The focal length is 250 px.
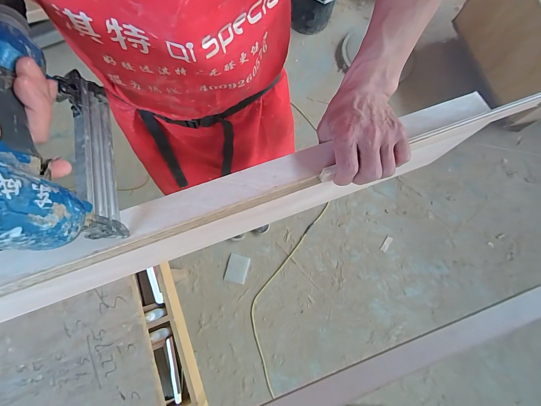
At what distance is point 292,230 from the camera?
1.209 meters

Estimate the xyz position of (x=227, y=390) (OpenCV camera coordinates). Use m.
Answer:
(-0.174, 0.765, 1.034)

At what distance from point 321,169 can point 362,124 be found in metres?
0.069

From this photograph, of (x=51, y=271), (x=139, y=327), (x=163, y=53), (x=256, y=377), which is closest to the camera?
(x=163, y=53)

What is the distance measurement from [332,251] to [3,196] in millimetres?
1155

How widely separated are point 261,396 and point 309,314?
0.377 meters

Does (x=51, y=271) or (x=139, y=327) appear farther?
(x=139, y=327)

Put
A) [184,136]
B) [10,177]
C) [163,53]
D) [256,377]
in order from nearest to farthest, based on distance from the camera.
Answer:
1. [10,177]
2. [163,53]
3. [184,136]
4. [256,377]

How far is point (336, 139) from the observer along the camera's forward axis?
0.303 metres

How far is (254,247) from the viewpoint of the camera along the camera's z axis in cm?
118.9

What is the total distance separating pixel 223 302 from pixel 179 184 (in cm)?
70.0

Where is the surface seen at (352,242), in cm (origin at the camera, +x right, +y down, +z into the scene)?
(38.6, 18.5, 118.9)

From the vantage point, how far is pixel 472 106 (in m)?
0.347

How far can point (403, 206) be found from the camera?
1.216 m

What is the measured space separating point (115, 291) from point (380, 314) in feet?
3.501

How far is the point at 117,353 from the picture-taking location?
0.391 meters

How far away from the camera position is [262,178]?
12.55 inches

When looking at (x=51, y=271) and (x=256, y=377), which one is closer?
(x=51, y=271)

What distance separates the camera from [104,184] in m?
0.278

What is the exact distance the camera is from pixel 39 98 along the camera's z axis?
21.8 centimetres

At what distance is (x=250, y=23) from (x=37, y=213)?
26.1cm

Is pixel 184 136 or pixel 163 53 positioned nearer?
pixel 163 53

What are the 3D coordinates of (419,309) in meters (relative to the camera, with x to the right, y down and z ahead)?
(0.653, 0.468, 1.114)
